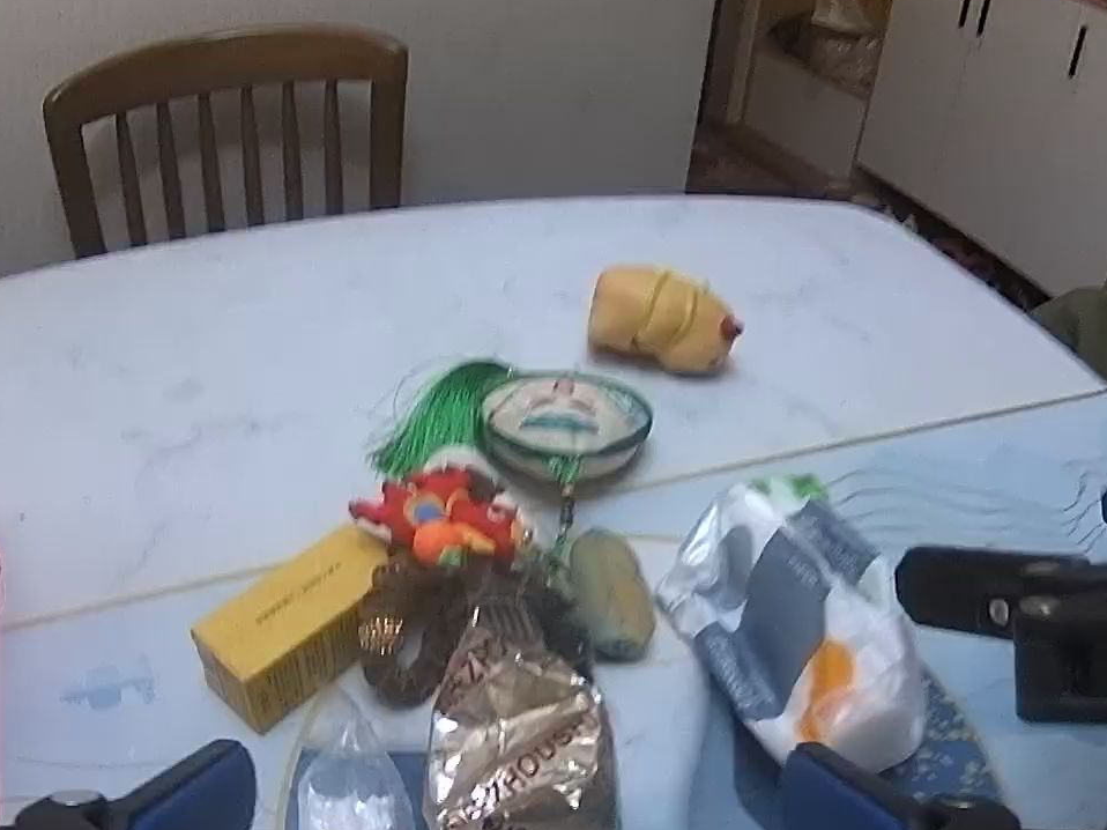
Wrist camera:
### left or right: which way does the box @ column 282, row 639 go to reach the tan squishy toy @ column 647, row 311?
right

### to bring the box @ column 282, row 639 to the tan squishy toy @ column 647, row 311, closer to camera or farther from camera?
farther

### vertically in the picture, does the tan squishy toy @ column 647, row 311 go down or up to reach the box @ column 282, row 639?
down

